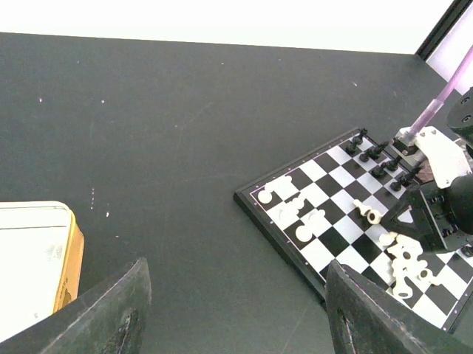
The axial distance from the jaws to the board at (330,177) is 31.7cm.
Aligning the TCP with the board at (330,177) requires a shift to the right.
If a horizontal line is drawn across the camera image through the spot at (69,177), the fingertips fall below it.
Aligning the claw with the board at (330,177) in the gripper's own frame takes 13.2cm right and 11.1cm down.
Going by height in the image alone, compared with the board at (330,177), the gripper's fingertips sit lower.
